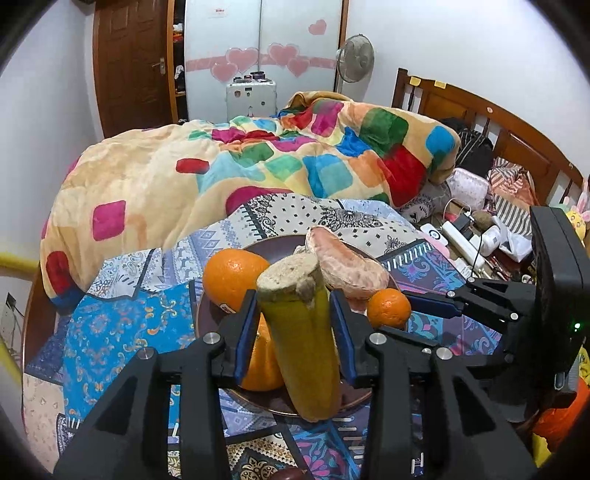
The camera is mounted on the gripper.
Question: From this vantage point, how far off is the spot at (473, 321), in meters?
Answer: 0.193

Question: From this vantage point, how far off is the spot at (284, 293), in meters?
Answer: 0.096

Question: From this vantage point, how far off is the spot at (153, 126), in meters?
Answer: 1.808

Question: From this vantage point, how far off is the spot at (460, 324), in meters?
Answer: 0.193

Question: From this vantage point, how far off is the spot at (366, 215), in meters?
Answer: 0.348

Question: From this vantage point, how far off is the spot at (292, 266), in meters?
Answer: 0.115

